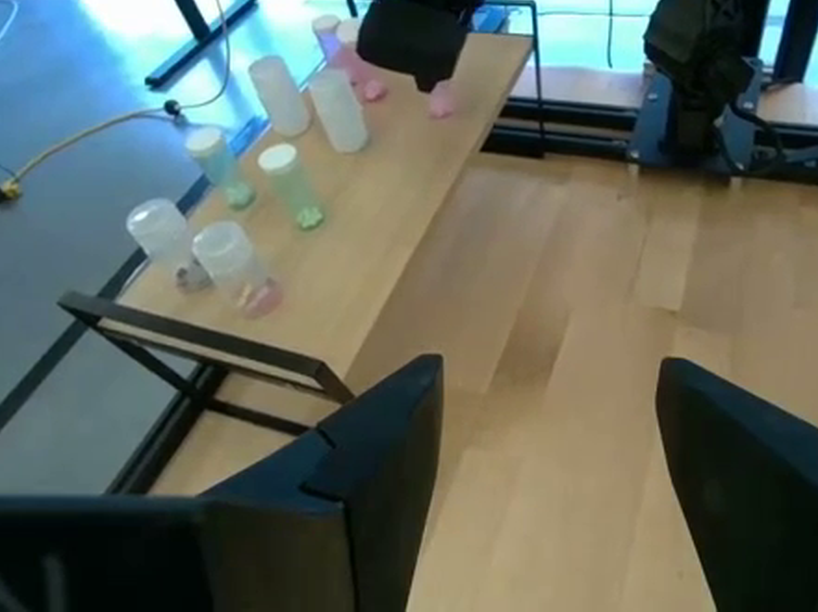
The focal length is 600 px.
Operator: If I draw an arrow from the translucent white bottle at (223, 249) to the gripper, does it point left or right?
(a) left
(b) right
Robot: b
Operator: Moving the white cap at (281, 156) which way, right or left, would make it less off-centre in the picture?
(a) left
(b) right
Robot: b
